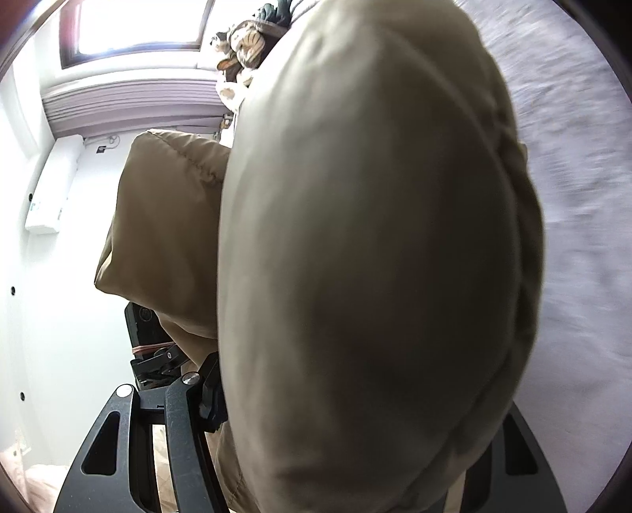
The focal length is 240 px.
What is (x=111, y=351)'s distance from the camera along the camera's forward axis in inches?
48.56

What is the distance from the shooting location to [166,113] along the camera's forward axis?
1.498 m

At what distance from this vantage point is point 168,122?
162.3 cm

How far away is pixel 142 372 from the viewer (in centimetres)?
20.4

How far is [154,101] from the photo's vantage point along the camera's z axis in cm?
130.1

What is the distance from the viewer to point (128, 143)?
4.899 feet

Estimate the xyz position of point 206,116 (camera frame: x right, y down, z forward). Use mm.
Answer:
(-922, -1376, 1725)

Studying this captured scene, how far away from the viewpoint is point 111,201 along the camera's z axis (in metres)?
1.386

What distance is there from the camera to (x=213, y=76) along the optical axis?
1.281 metres

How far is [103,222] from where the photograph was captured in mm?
1325

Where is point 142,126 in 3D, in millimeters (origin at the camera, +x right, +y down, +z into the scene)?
(-1520, -1310, 1531)
